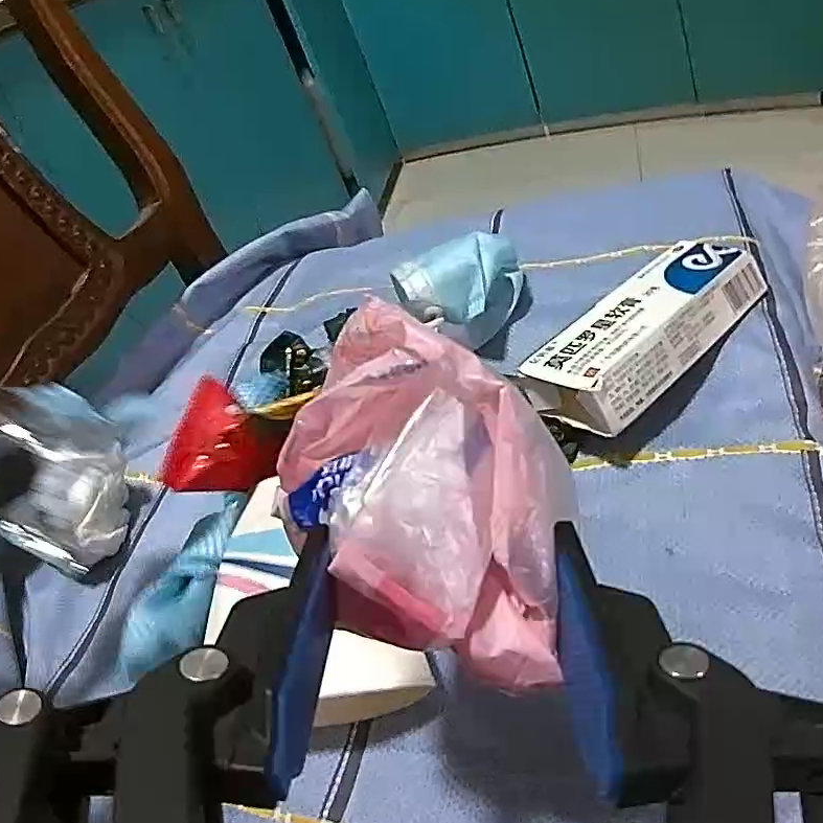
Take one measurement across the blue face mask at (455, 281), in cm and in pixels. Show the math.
Actual size ≈ 5.7 cm
Edges: (438, 246), (488, 346)
Size in the image = sqrt((488 - 438)^2 + (346 - 246)^2) = 112 px
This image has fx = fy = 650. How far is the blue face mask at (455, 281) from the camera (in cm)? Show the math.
Depth = focal length * actual size / size in the image = 650 * 5.7 / 112 = 33.1 cm
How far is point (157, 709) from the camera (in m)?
0.064
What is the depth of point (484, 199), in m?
1.482
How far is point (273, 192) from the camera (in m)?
1.199
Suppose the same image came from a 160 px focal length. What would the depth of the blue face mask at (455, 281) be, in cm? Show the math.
Depth = focal length * actual size / size in the image = 160 * 5.7 / 112 = 8.1 cm
